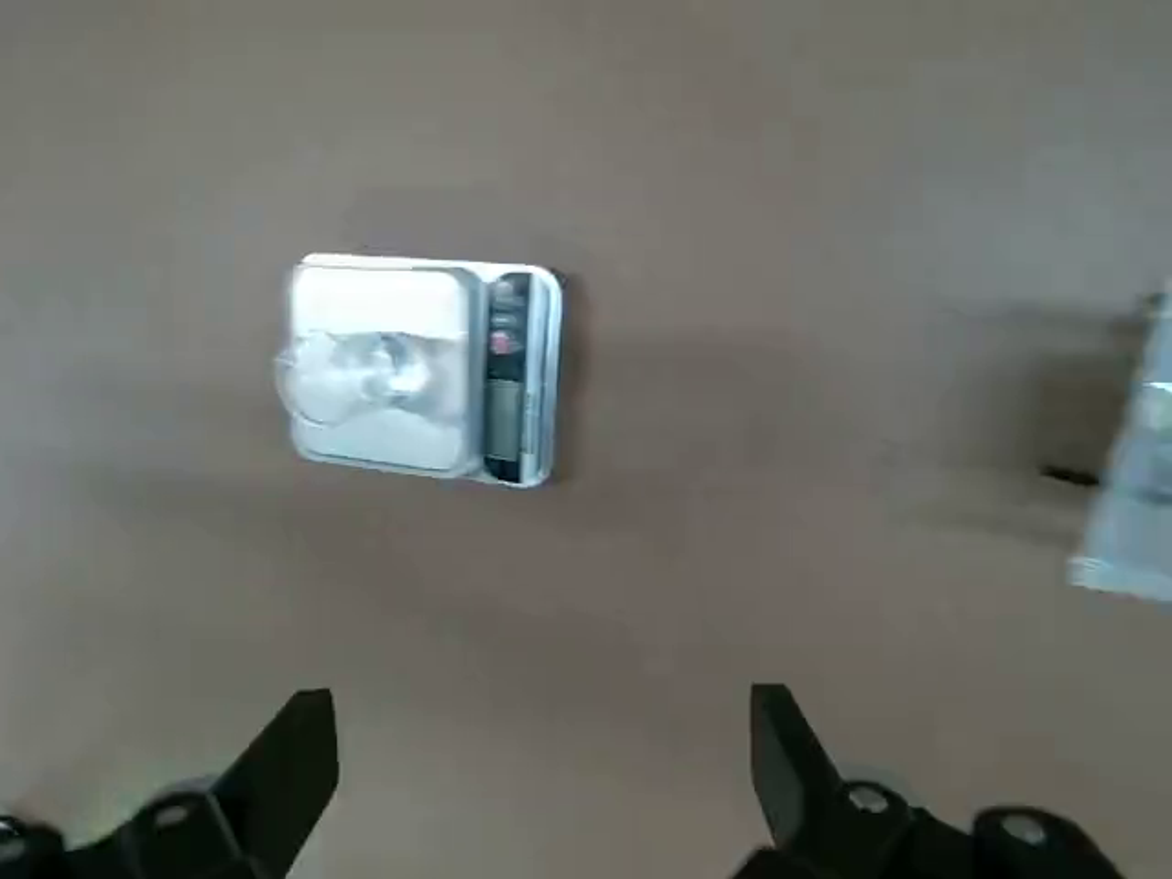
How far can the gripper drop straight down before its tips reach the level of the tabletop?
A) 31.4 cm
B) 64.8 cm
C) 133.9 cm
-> A) 31.4 cm
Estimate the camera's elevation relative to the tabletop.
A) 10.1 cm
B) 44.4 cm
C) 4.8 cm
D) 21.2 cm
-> B) 44.4 cm
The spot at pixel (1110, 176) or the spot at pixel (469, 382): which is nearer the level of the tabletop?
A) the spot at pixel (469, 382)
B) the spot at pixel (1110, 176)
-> B) the spot at pixel (1110, 176)
